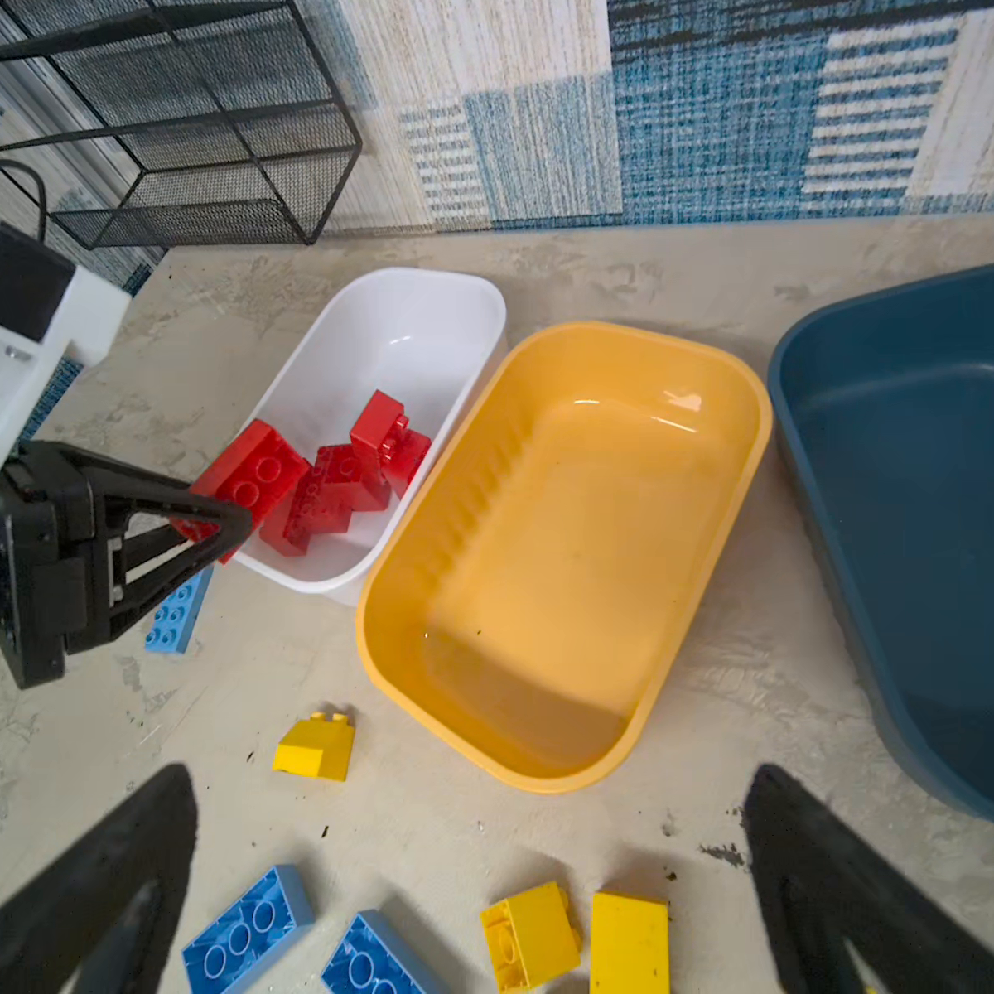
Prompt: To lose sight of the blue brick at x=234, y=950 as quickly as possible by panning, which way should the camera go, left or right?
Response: Right

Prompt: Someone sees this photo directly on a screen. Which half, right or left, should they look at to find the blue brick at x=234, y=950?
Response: Left

